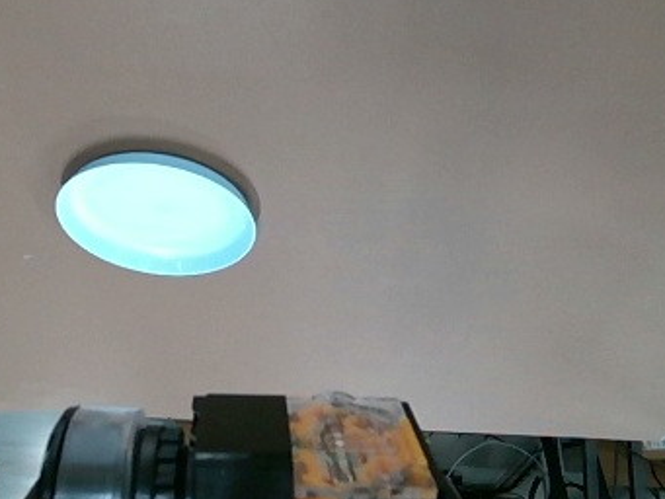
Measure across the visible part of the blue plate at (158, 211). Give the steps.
Real size ≈ 18.3 cm
Edges: (55, 201), (256, 226)
Size in the image = √((256 − 55)² + (226 − 201)²) = 203 px
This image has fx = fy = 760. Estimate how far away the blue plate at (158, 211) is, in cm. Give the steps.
Distance from the camera = focal length × real size / size in the image = 760 × 18.3 / 203 = 68.5 cm
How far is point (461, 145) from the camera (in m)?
0.608
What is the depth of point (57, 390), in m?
1.103
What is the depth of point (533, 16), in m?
0.498
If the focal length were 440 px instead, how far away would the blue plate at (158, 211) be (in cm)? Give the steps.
Distance from the camera = focal length × real size / size in the image = 440 × 18.3 / 203 = 39.7 cm
